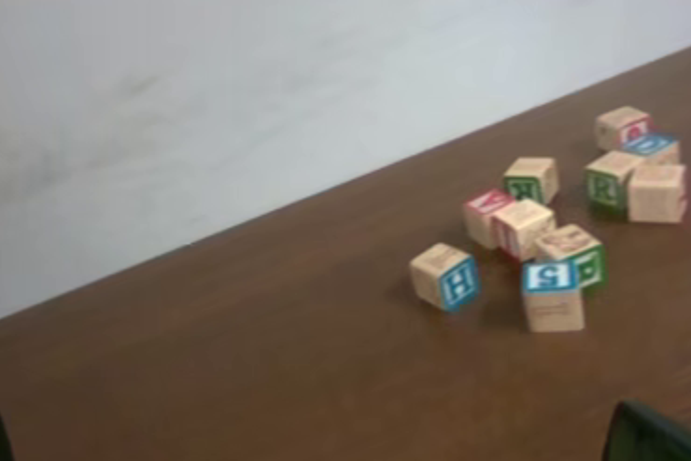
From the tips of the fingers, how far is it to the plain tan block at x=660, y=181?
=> Approx. 392 millimeters.
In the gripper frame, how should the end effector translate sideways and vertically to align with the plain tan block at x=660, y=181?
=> Right: 233 millimeters, down: 80 millimeters.
